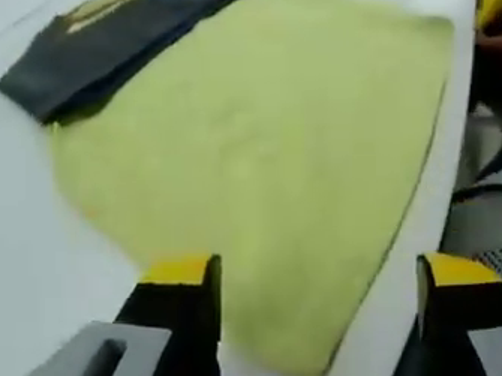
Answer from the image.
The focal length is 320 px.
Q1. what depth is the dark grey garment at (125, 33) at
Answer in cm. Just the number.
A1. 28.2

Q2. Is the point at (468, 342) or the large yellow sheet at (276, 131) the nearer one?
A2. point at (468, 342)

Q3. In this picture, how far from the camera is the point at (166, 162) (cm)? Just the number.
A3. 20.6

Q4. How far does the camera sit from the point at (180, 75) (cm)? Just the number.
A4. 25.6

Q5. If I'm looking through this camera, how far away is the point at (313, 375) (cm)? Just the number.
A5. 13.3

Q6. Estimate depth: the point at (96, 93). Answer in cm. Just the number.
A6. 23.2

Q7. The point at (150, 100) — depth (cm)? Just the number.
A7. 24.0

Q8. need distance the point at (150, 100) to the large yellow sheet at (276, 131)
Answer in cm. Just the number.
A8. 10.6

